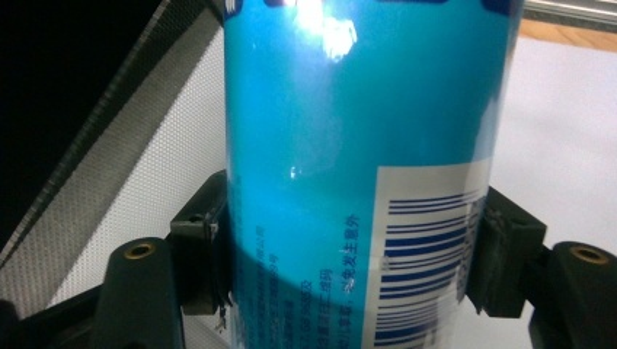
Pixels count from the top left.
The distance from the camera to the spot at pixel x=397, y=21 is 5 centimeters.
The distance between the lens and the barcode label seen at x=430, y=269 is 6 centimeters.
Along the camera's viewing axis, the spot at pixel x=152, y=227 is 34 centimeters out.
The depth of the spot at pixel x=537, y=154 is 27 centimeters.
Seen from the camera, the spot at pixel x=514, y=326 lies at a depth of 24 centimeters.
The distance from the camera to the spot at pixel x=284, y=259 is 6 centimeters.
